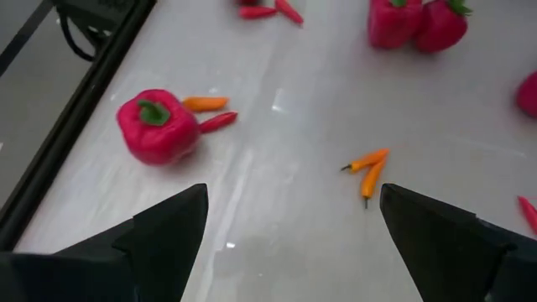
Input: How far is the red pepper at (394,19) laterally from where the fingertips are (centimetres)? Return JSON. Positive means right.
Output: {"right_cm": 14.5}
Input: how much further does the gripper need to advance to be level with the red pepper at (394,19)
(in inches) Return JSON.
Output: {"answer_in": 11.0}
